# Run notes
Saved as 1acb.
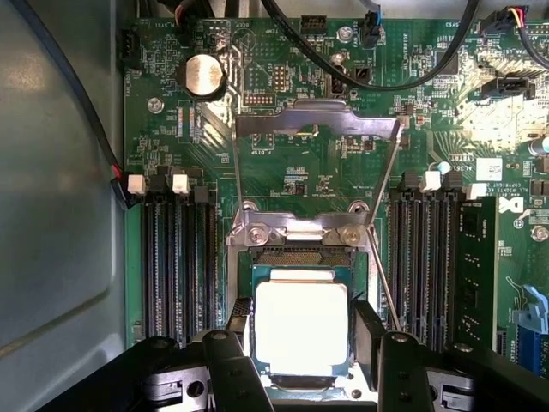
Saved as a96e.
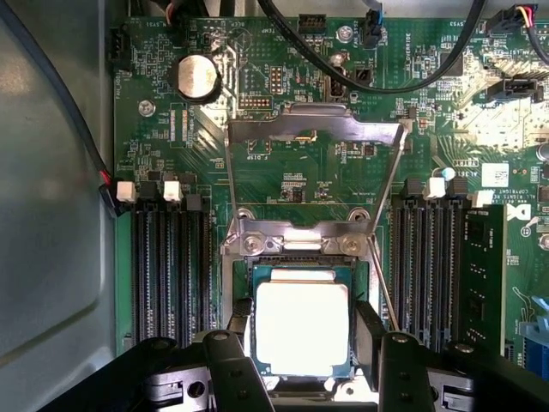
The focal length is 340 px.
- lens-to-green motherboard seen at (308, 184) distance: 0.163m
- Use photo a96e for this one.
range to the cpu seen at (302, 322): 0.151m
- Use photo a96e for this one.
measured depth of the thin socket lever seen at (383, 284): 0.154m
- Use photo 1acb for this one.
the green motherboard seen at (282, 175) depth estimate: 0.170m
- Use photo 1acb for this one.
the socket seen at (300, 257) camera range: 0.161m
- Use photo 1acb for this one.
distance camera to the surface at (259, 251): 0.166m
